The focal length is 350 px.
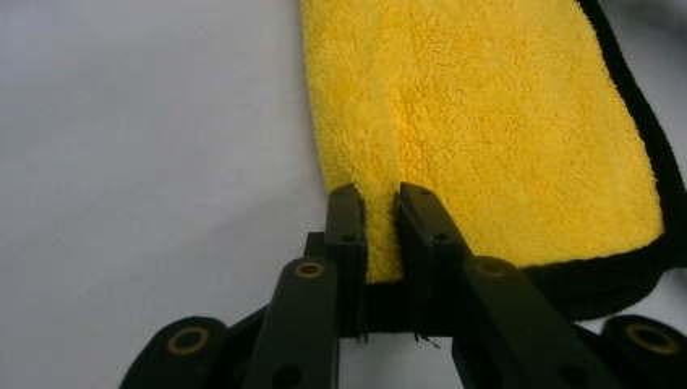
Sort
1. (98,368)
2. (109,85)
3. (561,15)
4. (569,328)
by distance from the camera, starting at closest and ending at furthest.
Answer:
(569,328) < (98,368) < (109,85) < (561,15)

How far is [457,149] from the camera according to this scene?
4.71 inches

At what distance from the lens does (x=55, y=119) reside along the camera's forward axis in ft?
0.346

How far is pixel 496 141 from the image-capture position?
0.128 m

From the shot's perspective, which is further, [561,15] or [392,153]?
[561,15]

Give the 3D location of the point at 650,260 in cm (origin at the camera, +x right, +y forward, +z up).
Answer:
(10.8, 12.2, -2.3)

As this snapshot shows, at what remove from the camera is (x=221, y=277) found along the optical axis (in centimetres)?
10.1

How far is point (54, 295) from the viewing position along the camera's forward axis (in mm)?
90

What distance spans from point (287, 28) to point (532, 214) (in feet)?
0.378

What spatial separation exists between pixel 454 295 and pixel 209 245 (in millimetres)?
70

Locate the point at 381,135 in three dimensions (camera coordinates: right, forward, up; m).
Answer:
(0.012, 0.108, 0.018)

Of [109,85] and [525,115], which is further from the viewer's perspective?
[525,115]

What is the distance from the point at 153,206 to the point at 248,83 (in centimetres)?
5.4

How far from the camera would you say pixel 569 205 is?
0.122 m

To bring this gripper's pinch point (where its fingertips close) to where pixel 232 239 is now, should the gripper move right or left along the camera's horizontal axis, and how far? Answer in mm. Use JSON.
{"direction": "left", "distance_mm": 43}

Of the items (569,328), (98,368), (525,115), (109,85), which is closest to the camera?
(569,328)

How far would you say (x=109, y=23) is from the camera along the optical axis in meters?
0.122

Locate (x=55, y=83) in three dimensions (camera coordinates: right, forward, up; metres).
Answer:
(-0.090, 0.109, 0.035)

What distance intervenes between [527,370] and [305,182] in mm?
85

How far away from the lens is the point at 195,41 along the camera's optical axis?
12.8 centimetres

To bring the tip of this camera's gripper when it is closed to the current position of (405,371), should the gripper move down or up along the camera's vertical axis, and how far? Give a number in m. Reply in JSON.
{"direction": "down", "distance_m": 0.046}

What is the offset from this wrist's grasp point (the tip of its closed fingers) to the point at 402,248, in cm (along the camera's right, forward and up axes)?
(0.6, -2.1, -0.7)

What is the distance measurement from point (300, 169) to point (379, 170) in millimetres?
31

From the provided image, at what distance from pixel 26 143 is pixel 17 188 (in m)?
0.014

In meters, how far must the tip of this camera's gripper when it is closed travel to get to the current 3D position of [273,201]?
0.033

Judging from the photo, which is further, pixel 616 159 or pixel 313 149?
pixel 616 159

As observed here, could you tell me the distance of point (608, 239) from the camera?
12.4 cm
